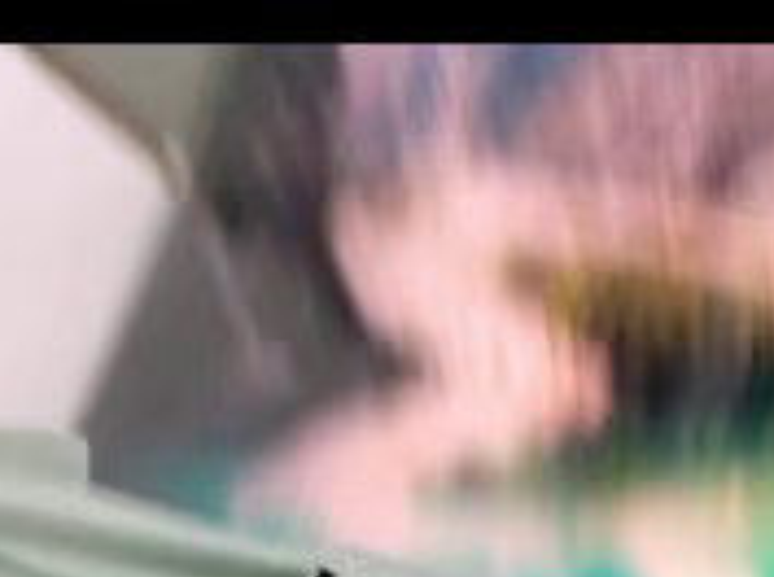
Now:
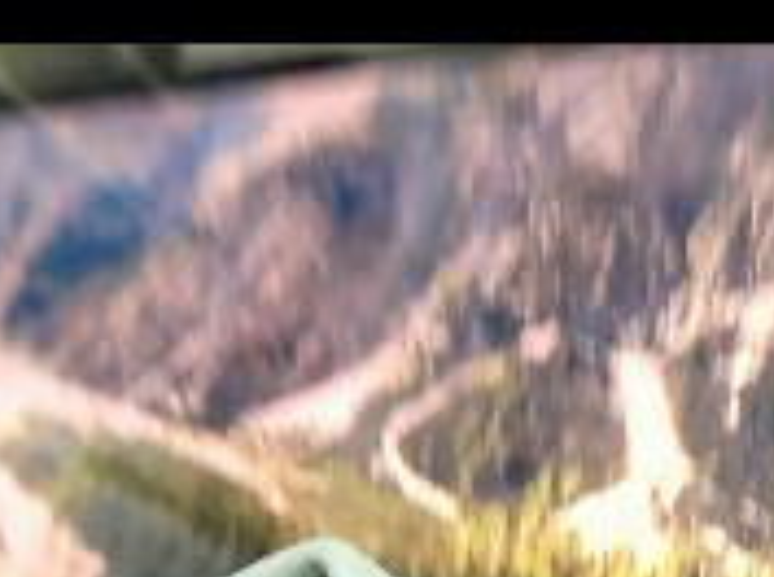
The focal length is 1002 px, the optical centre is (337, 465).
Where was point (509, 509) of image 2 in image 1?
out of view
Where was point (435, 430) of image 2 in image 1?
out of view
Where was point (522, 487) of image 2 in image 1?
out of view
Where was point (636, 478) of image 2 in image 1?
out of view
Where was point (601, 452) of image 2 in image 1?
out of view
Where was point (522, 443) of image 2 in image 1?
out of view
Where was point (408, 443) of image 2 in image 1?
out of view
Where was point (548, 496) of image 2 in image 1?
out of view
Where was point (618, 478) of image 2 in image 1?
out of view
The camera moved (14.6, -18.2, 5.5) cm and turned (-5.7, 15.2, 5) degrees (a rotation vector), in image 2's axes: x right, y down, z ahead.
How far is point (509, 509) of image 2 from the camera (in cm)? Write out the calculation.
In image 1: out of view, so can't triangulate
Depth ≈ 56.6 cm
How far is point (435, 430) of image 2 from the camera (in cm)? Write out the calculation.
In image 1: out of view, so can't triangulate
Depth ≈ 60.8 cm
